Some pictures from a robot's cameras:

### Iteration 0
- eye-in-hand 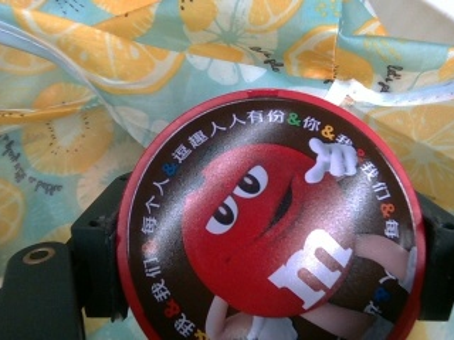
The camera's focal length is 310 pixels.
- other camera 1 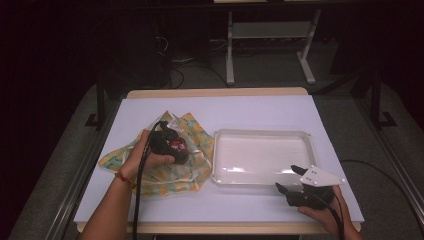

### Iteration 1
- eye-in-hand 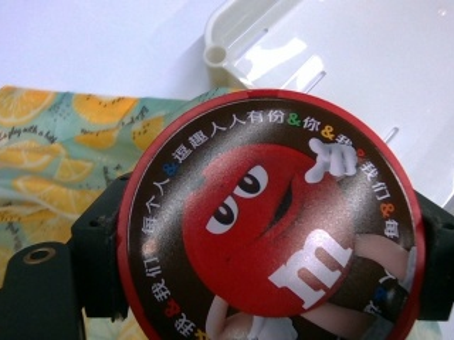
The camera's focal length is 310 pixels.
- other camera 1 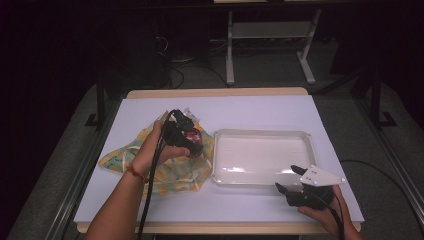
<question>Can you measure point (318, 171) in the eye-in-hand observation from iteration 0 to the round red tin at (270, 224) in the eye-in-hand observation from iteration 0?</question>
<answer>1.6 centimeters</answer>
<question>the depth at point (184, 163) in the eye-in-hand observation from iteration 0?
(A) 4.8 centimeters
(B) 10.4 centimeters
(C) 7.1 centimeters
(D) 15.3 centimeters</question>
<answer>C</answer>
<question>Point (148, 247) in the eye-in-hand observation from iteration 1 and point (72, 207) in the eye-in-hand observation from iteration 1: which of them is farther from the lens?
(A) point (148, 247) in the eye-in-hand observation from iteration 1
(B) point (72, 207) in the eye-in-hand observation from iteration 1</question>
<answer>B</answer>
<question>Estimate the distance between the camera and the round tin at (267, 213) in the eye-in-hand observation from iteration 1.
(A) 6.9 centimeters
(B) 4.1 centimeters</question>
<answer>A</answer>
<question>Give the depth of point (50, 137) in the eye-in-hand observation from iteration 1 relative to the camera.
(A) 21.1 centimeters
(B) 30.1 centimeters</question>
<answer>A</answer>
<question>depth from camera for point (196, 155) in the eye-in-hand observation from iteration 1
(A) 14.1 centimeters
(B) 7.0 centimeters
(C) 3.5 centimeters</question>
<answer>B</answer>
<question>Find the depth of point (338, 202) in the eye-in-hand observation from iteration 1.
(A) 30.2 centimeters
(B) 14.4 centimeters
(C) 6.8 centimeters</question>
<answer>C</answer>
